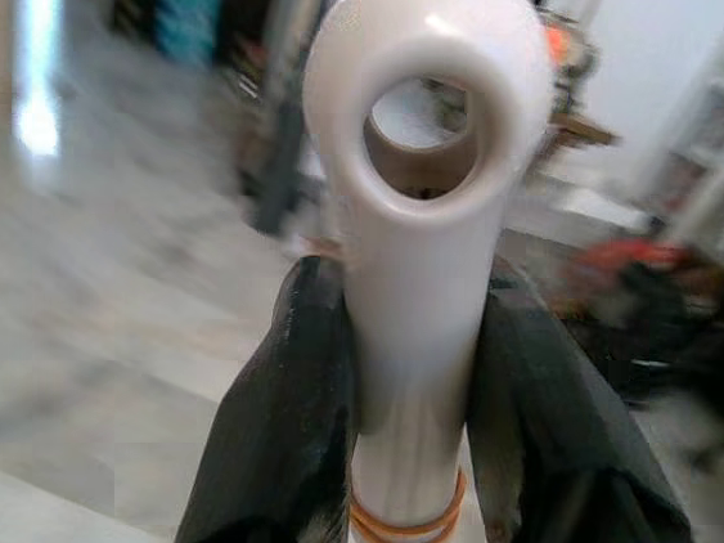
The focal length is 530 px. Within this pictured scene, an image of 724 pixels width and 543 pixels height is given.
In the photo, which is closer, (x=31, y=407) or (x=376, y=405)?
(x=376, y=405)

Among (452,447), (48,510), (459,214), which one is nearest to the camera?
(459,214)

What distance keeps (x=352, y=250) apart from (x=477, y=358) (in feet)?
0.085

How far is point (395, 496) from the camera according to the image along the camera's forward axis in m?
0.094

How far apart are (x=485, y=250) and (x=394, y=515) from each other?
2.22 inches

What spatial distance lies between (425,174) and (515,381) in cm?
3.2

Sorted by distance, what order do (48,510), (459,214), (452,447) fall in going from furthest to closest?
1. (48,510)
2. (452,447)
3. (459,214)

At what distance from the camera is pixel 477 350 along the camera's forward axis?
7.9 cm

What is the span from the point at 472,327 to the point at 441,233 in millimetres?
18

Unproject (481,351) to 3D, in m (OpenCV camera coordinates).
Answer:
(0.017, 0.012, 0.077)

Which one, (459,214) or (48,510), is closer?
(459,214)

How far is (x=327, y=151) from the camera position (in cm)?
6.4

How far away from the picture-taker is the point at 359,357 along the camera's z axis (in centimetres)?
7.8

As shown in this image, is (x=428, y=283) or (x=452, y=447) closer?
(x=428, y=283)

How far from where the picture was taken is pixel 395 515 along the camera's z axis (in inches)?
3.82

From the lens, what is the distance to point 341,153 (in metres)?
0.063

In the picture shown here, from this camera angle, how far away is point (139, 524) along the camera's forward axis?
0.850 m

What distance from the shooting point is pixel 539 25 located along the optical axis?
2.56 inches

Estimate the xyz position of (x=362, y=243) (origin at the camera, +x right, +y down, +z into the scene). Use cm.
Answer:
(0.0, -0.4, 6.7)

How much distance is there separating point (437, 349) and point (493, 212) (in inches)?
0.82

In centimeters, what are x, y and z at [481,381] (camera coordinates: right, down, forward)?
(1.7, 1.6, 7.7)

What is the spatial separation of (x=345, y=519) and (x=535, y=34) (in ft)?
0.214

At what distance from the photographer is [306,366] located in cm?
6.3
